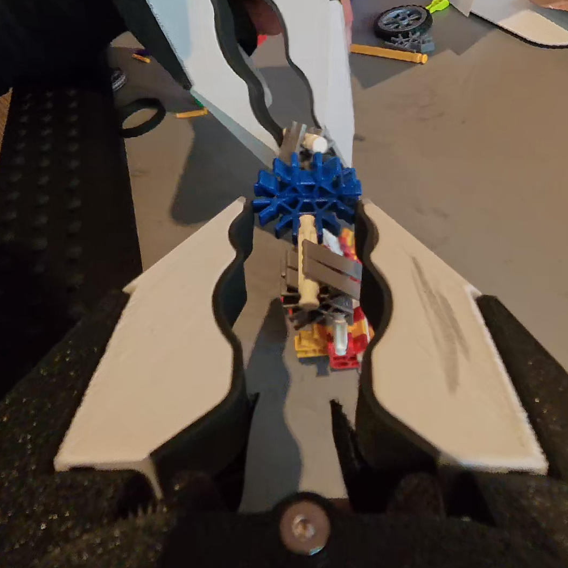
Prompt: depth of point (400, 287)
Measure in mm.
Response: About 95 mm from the camera.

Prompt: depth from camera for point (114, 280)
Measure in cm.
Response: Close to 23.7 cm.

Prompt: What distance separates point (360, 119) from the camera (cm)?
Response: The camera is 28.2 cm from point (360, 119).

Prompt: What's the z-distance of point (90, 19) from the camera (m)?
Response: It's 0.329 m away.

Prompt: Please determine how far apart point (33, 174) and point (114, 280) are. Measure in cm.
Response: Around 13.7 cm, point to point.

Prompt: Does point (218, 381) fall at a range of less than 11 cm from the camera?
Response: yes

